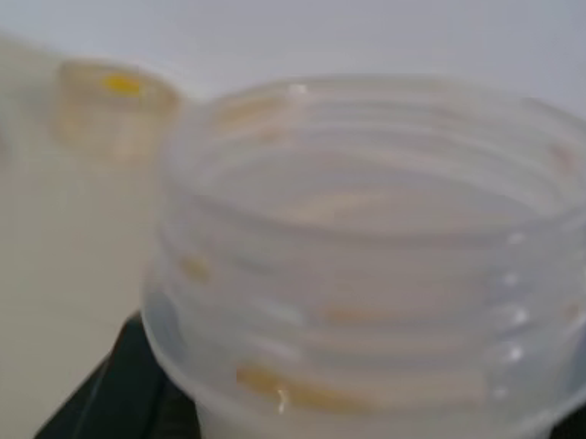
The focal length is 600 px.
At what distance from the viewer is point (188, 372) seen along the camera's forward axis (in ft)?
0.22

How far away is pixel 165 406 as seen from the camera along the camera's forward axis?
2.50 inches

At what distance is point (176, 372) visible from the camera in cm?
6.8

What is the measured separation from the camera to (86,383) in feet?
0.22
